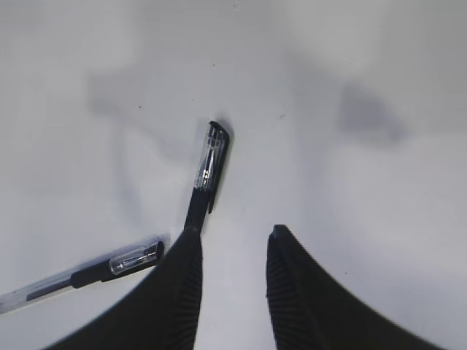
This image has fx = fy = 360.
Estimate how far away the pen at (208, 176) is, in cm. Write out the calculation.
True size ≈ 1.2 cm
Opposite edges: (197, 174), (219, 179)
Size in the image = √((219 - 197)² + (179 - 174)²) = 23 px
Distance from the camera = focal length × true size / size in the image = 360 × 1.2 / 23 = 18.8 cm
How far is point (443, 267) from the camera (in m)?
0.178
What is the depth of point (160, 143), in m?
0.205
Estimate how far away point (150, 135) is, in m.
0.206
